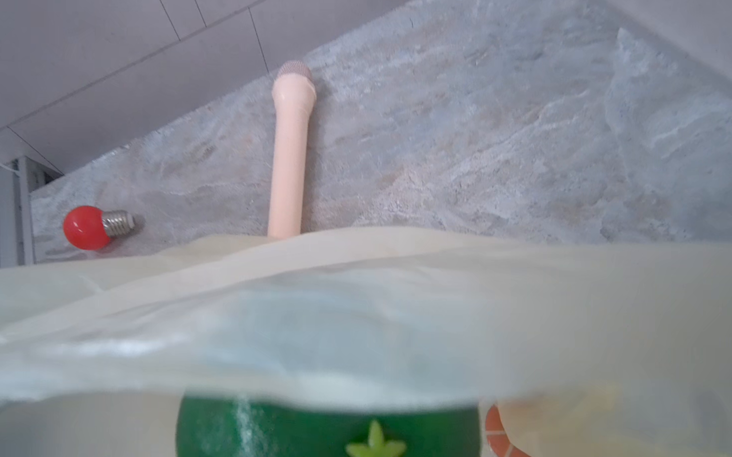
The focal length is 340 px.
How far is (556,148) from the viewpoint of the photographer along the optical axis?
373 mm

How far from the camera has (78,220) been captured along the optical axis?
320mm

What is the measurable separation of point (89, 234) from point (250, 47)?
0.312 metres

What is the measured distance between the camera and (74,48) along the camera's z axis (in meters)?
0.370

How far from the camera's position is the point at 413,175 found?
369 mm

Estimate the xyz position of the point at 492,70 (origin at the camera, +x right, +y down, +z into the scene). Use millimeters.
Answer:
(142, -168, 432)

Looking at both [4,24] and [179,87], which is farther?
[179,87]

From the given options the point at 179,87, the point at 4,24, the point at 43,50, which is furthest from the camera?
the point at 179,87

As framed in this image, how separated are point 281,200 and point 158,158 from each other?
19.8 cm

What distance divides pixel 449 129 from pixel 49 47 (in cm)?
45.8

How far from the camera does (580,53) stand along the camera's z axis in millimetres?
434

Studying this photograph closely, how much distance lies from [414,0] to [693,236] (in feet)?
1.355

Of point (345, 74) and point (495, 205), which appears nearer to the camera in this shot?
point (495, 205)

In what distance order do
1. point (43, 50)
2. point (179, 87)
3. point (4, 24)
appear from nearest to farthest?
point (4, 24) → point (43, 50) → point (179, 87)

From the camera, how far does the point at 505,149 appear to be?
37.7 centimetres

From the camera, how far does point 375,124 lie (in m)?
0.406

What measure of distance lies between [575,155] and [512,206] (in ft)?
0.274

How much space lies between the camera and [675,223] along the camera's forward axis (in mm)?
328

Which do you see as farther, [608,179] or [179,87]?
[179,87]

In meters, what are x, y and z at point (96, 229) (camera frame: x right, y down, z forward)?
(-0.288, 0.000, 0.327)

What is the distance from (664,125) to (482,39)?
20.8 cm

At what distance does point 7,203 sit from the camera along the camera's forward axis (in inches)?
14.96

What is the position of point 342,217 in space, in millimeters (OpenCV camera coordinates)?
(-26, -9, 351)
